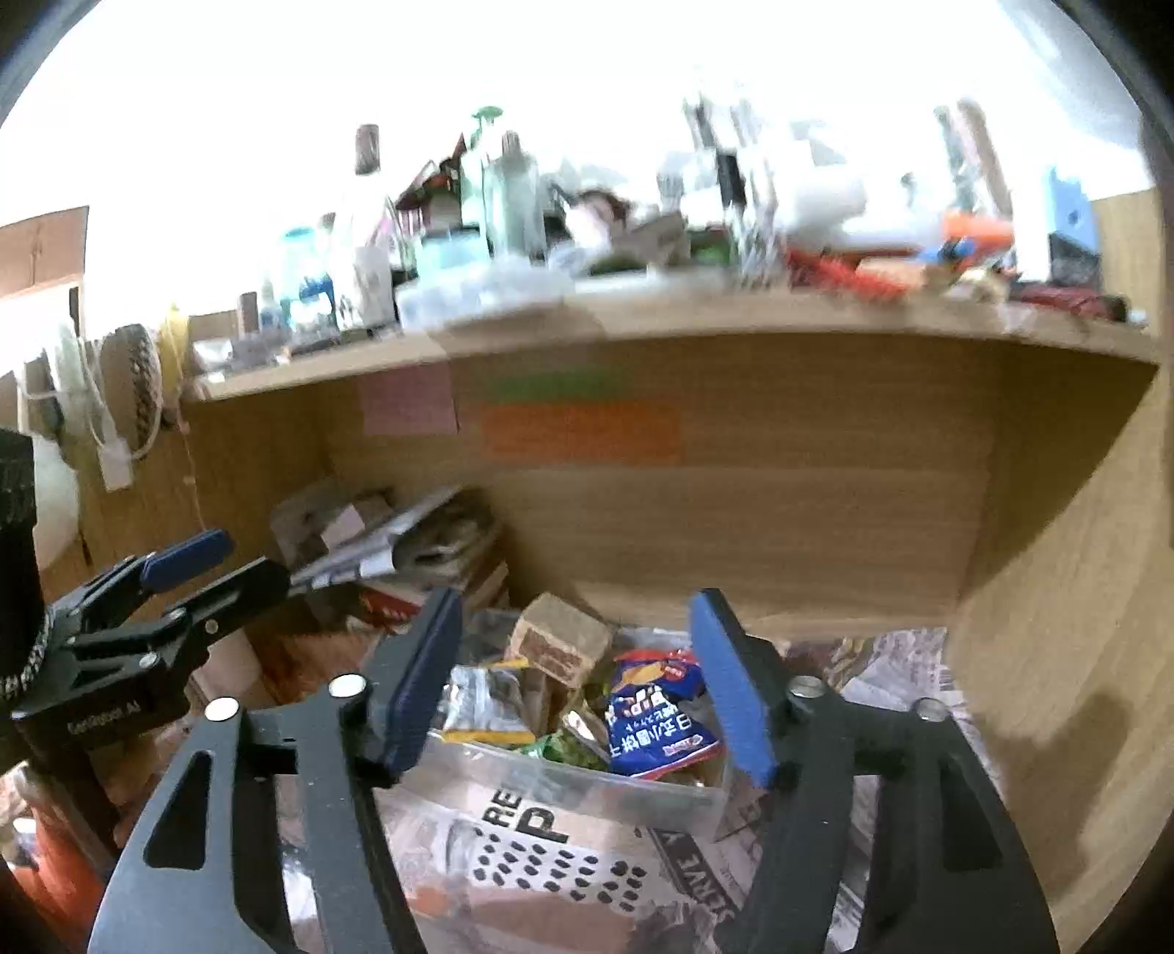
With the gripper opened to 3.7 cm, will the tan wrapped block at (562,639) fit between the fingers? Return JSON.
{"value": false}
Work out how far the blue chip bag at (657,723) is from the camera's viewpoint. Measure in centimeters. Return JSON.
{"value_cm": 25}
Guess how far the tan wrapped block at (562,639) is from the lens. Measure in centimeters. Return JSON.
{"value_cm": 35}
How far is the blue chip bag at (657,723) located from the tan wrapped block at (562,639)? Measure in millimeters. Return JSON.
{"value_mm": 117}
